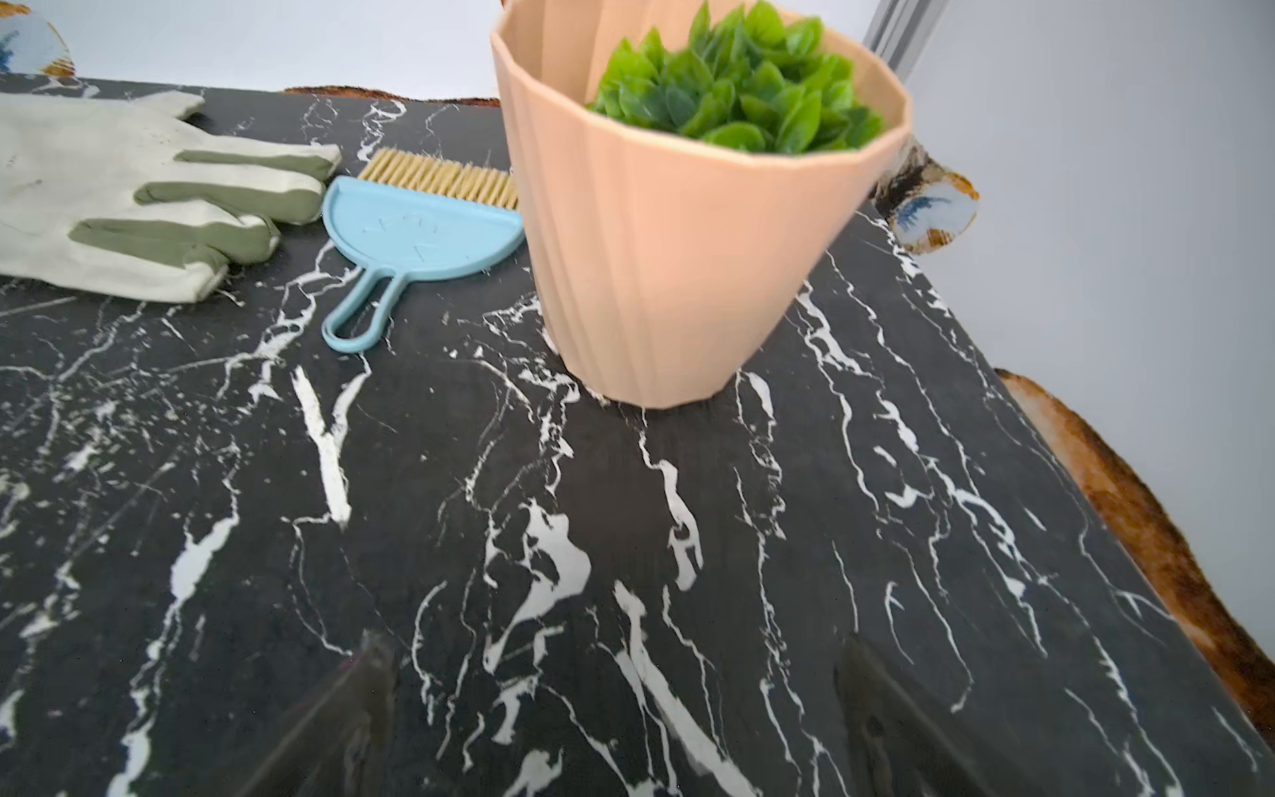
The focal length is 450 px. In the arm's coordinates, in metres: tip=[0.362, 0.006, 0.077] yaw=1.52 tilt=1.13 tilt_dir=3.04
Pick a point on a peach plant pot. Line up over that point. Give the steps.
Peach plant pot: at (682, 256)
Going straight down, the gripper lands at: (599, 701)
Gap right in the image ≈ 0.014 m
Gap up in the image ≈ 0.095 m
Image right, in the arm's axes = (cos(yaw), sin(yaw)) = (cos(1.52), sin(1.52)) = (0.051, 0.999)
Image up, in the arm's axes = (-sin(yaw), cos(yaw)) = (-0.999, 0.051)
Move = gap right * image right + gap up * image up = 0.014 * (0.051, 0.999) + 0.095 * (-0.999, 0.051) = (-0.094, 0.019) m
Target = tip + move = (0.362, 0.006) + (-0.094, 0.019) = (0.268, 0.025) m
Length of the move = sqrt((-0.094)^2 + 0.019^2) = 0.096 m
Lined up already (within 0.02 m)? 0.096 >= 0.02, so no
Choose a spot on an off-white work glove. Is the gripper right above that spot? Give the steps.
Off-white work glove: at (123, 199)
Going straight down, the gripper lands at: (599, 701)
Gap right in the image ≈ -0.272 m
Gap up in the image ≈ 0.213 m
Image right, in the arm's axes = (cos(yaw), sin(yaw)) = (cos(1.52), sin(1.52)) = (0.051, 0.999)
Image up, in the arm's axes = (-sin(yaw), cos(yaw)) = (-0.999, 0.051)
Move = gap right * image right + gap up * image up = -0.272 * (0.051, 0.999) + 0.213 * (-0.999, 0.051) = (-0.227, -0.261) m
Target = tip + move = (0.362, 0.006) + (-0.227, -0.261) = (0.135, -0.255) m
Length of the move = sqrt((-0.227)^2 + (-0.261)^2) = 0.346 m
Lined up (within 0.02 m)? 0.346 >= 0.02, so no
